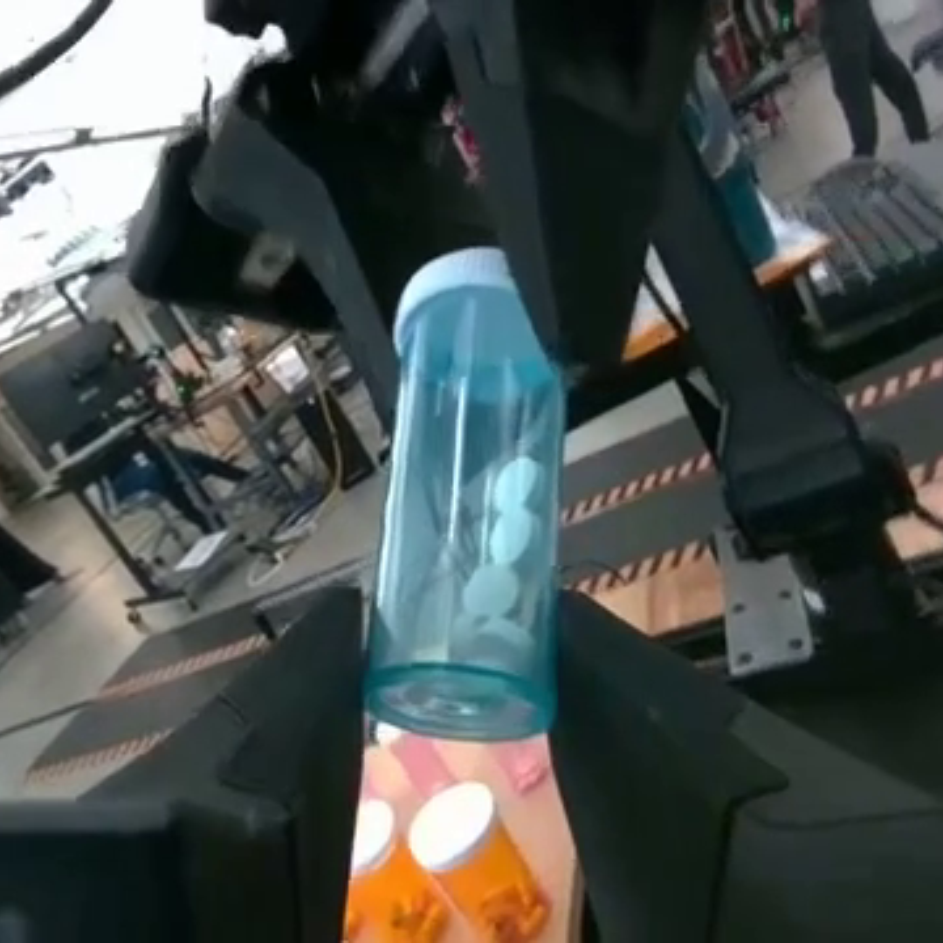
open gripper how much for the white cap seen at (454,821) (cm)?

4.6cm

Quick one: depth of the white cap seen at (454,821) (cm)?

40.4cm

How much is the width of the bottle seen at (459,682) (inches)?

0.8in

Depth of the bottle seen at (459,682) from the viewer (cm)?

9.0cm

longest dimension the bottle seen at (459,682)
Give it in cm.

6.4cm

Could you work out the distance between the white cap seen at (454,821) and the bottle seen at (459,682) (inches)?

13.6in

